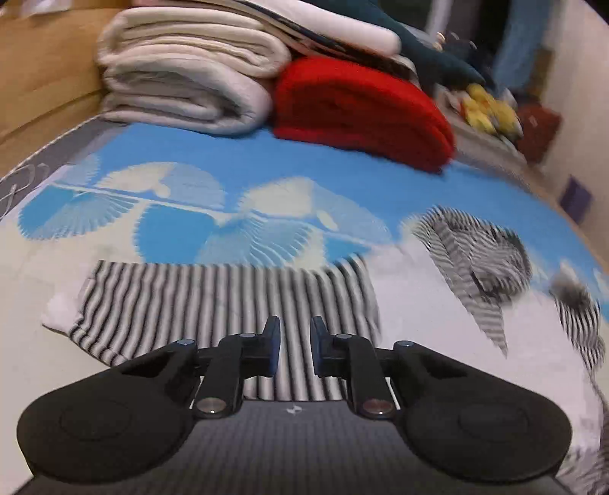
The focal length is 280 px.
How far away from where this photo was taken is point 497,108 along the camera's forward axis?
3.631 ft

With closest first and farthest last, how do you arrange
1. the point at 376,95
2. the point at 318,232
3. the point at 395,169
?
the point at 318,232, the point at 376,95, the point at 395,169

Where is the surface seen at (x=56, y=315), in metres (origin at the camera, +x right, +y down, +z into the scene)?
(-0.269, 0.068, 0.228)

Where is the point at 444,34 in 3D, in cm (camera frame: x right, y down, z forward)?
(110.0, -163.6, 140.3)

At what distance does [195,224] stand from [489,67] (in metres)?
2.268

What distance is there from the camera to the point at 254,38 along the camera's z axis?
1.953 feet

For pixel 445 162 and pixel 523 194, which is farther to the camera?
pixel 523 194

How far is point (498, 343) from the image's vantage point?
31.4cm

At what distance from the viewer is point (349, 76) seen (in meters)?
0.610

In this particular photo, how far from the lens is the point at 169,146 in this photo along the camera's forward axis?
0.583 meters

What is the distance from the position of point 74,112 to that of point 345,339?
96.2cm

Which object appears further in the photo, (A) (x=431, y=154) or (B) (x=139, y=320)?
(A) (x=431, y=154)

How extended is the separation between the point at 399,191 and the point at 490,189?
522 mm

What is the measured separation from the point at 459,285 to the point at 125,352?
448 mm

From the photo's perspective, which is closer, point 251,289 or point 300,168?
point 251,289

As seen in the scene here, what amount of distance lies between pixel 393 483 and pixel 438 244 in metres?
0.472

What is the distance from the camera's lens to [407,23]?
142.6 centimetres

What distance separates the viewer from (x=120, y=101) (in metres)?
0.655

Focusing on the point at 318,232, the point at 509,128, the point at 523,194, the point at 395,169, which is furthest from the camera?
the point at 509,128

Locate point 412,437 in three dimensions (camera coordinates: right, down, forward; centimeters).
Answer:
(2.4, 3.9, 4.7)

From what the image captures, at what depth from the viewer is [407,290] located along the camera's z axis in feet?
1.186

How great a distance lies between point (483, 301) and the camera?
37.9cm

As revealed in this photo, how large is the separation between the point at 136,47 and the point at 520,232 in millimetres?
1246
